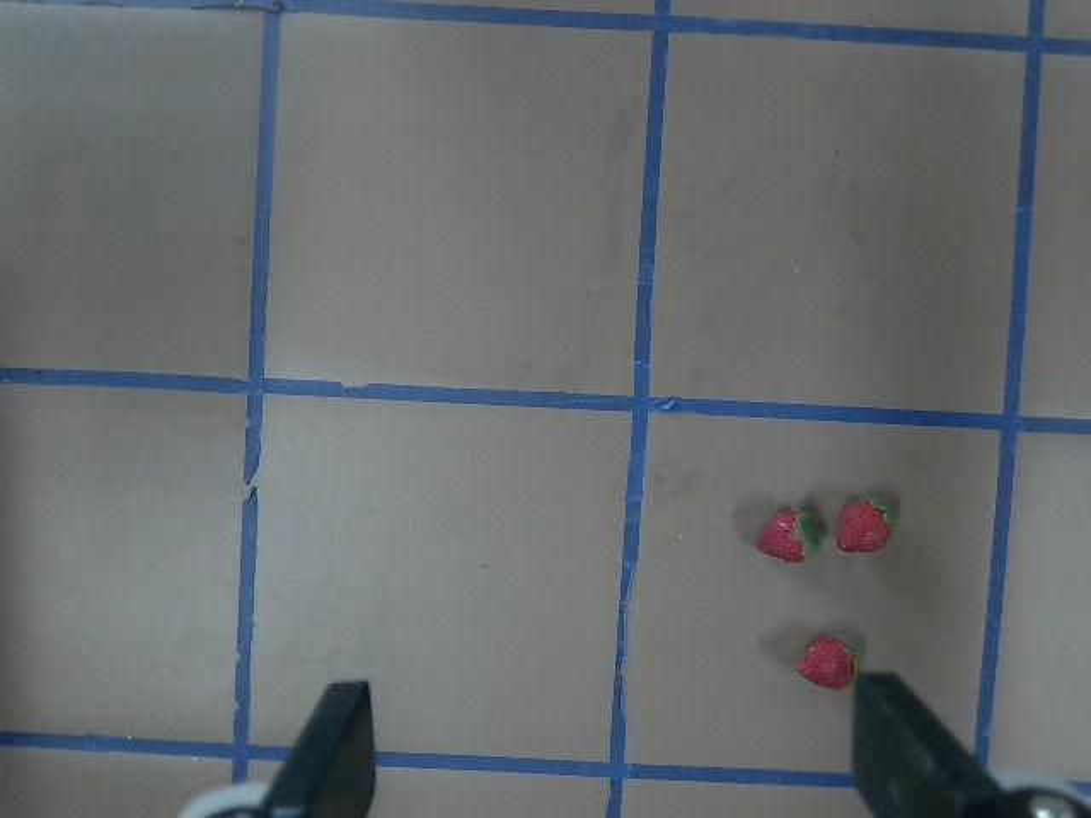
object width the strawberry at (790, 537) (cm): 3.4
